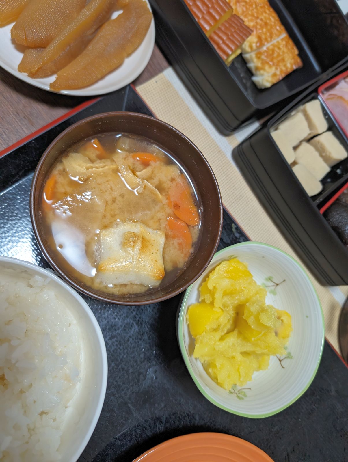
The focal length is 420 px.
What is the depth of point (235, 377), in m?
0.265
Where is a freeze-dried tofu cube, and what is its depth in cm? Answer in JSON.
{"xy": [314, 117], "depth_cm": 32.9}
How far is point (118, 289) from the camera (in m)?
0.253
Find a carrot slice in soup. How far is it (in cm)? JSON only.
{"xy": [183, 202], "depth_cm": 27.7}
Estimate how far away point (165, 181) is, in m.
0.276
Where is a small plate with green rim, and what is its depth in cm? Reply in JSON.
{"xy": [299, 344], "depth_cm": 29.0}
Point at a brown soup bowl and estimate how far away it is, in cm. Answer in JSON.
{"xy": [167, 144], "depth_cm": 27.1}
